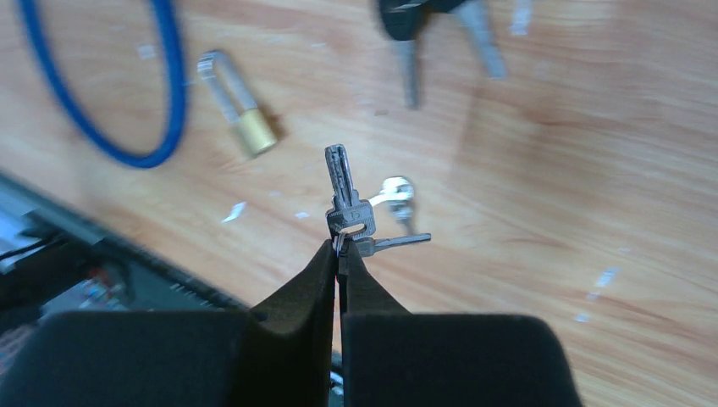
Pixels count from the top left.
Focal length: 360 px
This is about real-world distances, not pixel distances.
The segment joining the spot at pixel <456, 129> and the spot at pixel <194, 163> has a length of 0.22 m.
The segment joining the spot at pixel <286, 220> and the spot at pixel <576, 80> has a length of 0.21 m.
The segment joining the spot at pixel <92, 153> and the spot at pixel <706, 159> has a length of 0.47 m.
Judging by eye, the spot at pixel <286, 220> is 0.28 m from the camera.
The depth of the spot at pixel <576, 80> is 0.16 m.
